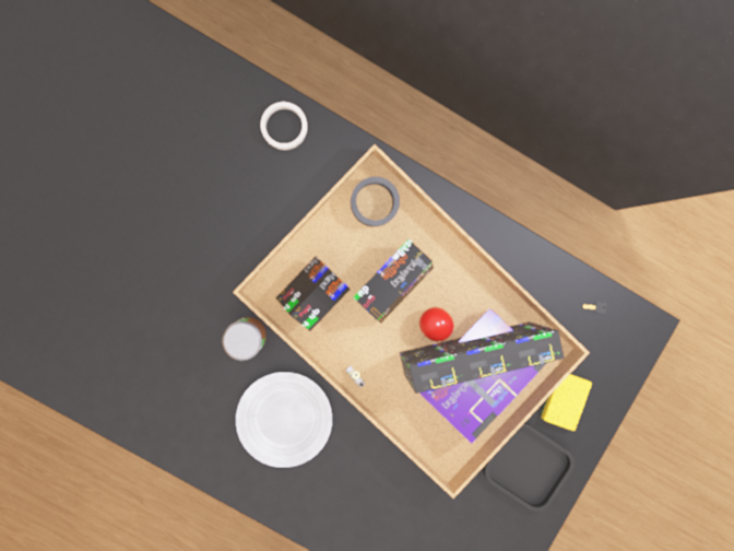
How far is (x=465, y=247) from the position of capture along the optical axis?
1.470 meters

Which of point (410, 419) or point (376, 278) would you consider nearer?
point (376, 278)

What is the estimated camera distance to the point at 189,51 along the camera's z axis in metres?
1.435

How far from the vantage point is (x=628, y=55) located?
130.7 centimetres

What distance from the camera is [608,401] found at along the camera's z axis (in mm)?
1496

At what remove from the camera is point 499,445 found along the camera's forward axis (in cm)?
141.0

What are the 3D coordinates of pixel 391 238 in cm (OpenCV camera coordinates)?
(5.1, -7.6, 146.1)

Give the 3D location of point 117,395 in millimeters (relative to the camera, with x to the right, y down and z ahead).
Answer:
(-508, 244, 1442)

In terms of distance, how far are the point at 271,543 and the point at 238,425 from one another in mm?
996

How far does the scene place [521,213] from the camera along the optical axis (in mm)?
2280

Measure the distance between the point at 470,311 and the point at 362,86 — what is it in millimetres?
1051

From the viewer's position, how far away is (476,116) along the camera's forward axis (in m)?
2.167

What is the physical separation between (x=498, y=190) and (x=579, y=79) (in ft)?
2.529

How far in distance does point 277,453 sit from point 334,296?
0.349 m

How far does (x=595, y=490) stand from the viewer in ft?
7.590

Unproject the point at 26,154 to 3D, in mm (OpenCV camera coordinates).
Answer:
(-683, -242, 1422)

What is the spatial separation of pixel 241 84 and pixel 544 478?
1037mm

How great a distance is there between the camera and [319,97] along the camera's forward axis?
2.238 m

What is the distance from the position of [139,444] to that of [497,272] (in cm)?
81.6
